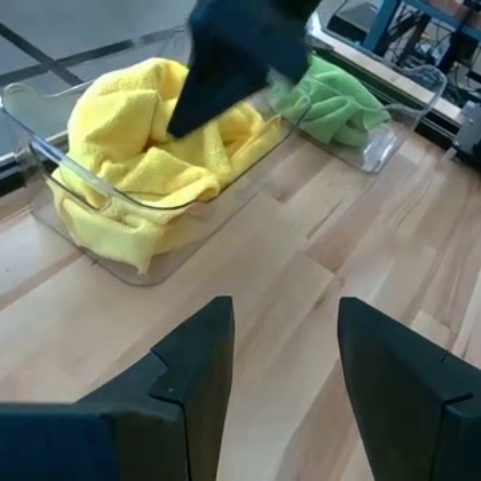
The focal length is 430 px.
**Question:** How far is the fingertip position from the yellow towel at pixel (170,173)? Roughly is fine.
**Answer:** 23 centimeters

